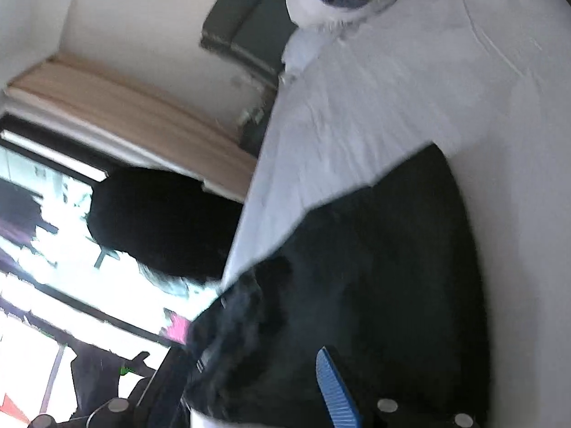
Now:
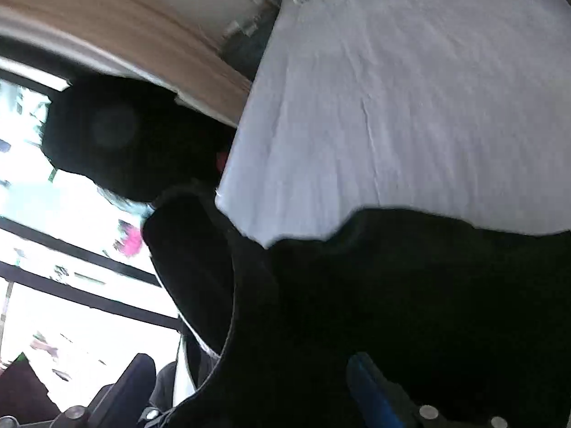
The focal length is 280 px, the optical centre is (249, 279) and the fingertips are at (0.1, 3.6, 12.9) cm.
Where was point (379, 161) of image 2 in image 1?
[323, 183]
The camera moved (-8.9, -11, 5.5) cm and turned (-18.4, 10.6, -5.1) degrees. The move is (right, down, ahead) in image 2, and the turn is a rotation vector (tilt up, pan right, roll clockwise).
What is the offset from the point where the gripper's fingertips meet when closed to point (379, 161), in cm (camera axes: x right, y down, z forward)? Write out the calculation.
Match in image 1: (323, 183)
Lens distortion: too large to triangulate
Depth ≈ 27.2 cm
Right of the camera ≈ 14.7 cm
Down from the camera ≈ -13.3 cm
From the fingertips = (right, down, depth) − fingertips = (14.7, -13.3, 27.2) − (0.1, 3.6, 12.9) = (14.6, -16.9, 14.3) cm
Is that point where the fingertips would close? no
